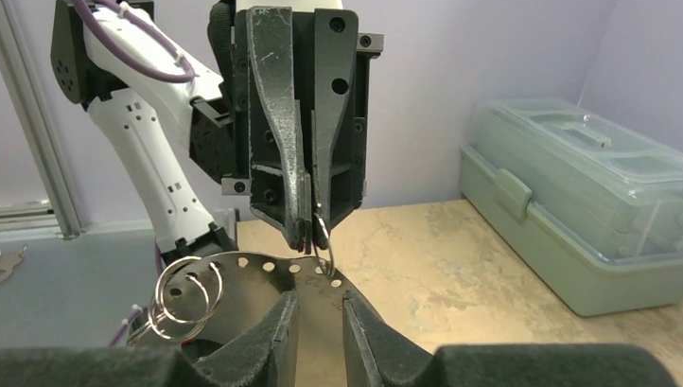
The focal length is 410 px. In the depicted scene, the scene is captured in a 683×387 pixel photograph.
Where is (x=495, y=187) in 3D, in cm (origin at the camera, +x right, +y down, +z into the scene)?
(28.1, -1.0, 76.3)

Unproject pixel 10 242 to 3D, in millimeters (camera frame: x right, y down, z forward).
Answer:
(-606, 90, 719)

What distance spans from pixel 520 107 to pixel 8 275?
0.95 m

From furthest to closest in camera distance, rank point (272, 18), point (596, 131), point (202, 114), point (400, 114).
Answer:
point (400, 114) > point (596, 131) > point (202, 114) > point (272, 18)

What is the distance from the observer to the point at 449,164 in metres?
0.91

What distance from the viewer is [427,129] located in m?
0.85

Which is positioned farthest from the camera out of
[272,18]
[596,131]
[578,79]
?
[578,79]

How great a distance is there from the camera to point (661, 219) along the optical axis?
531mm

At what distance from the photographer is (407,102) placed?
0.81m

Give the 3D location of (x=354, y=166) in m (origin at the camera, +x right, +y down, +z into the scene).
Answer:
(0.006, -0.014, 0.217)

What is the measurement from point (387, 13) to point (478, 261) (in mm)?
458

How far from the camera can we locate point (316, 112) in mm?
180

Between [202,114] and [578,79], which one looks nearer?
[202,114]

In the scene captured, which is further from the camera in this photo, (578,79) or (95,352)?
(578,79)

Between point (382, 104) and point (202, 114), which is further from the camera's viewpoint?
point (382, 104)

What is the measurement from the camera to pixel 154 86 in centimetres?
37.3

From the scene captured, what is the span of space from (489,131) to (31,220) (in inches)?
36.06

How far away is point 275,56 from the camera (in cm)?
19.2

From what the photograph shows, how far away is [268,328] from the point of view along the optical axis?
0.324 feet

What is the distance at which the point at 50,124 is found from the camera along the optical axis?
0.66m

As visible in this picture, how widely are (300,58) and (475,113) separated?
0.72m

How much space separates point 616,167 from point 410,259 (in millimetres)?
334

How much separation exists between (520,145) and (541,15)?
27.0 centimetres
